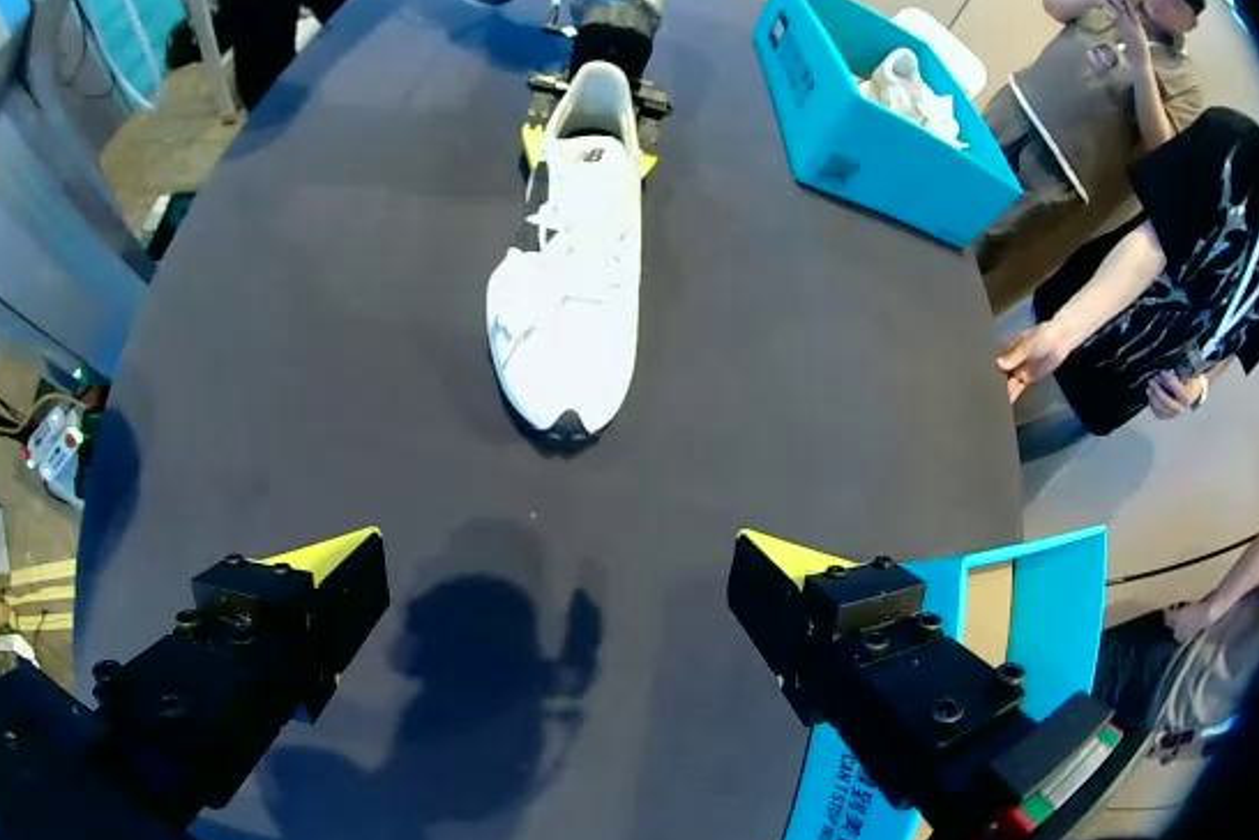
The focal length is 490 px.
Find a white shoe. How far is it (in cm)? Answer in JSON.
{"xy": [566, 285], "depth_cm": 30.3}
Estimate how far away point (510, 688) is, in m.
0.271
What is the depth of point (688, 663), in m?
0.289
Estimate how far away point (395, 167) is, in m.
0.420
